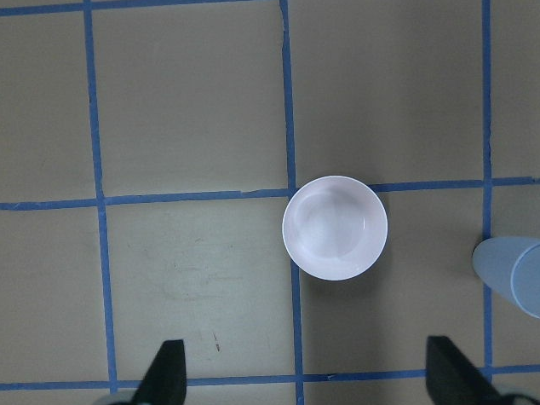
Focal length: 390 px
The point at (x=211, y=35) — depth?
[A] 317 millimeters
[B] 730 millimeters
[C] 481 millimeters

C

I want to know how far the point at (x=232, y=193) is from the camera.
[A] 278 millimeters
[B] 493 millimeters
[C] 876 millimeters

B

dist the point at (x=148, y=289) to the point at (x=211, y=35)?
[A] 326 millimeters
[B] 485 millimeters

A

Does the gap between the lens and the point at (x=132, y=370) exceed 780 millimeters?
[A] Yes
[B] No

B

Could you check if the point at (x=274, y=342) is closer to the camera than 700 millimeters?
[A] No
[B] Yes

B

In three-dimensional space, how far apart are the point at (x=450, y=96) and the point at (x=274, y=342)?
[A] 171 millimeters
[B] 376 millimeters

B

